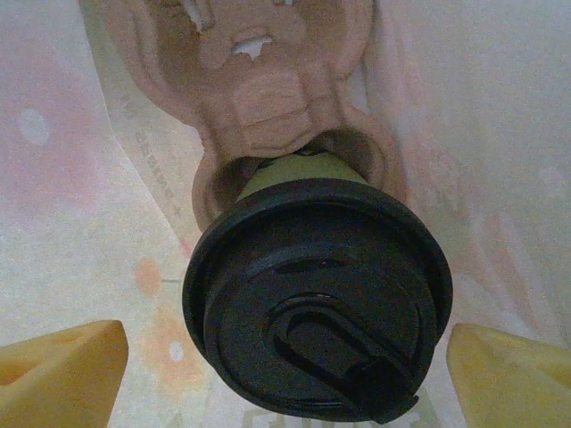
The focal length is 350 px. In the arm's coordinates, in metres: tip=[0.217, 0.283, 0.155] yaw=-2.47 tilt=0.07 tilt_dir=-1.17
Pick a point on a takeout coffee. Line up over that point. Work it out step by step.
Takeout coffee: pixel (318, 300)
Spot straight below the gripper: (288, 323)
Error right in the picture: about 0.008 m
Error up in the picture: about 0.008 m
Picture right, in the arm's axes = (cos(yaw), sin(yaw)) = (cos(-2.47), sin(-2.47)) = (-0.783, -0.622)
Picture up, in the arm's axes = (-sin(yaw), cos(yaw)) = (0.622, -0.783)
Move = error right * picture right + error up * picture up = 0.008 * (-0.783, -0.622) + 0.008 * (0.622, -0.783) = (-0.001, -0.011) m
Goal = tip + move = (0.217, 0.283) + (-0.001, -0.011) = (0.216, 0.272) m
Length of the move = sqrt((-0.001)^2 + (-0.011)^2) = 0.011 m
Lined up already (within 0.02 m)? 0.011 < 0.02, so yes
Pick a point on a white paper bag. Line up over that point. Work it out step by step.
White paper bag: pixel (62, 204)
Spot straight below the gripper: (288, 323)
Error right in the picture: about -0.146 m
Error up in the picture: about -0.017 m (measured in the arm's xy plane; from this camera angle, the point appears above the landing spot)
Picture right, in the arm's axes = (cos(yaw), sin(yaw)) = (cos(-2.47), sin(-2.47)) = (-0.783, -0.622)
Picture up, in the arm's axes = (-sin(yaw), cos(yaw)) = (0.622, -0.783)
Move = error right * picture right + error up * picture up = -0.146 * (-0.783, -0.622) + (-0.017) * (0.622, -0.783) = (0.104, 0.104) m
Goal = tip + move = (0.217, 0.283) + (0.104, 0.104) = (0.321, 0.387) m
Length of the move = sqrt(0.104^2 + 0.104^2) = 0.147 m
Lined up already (within 0.02 m)? 0.147 >= 0.02, so no
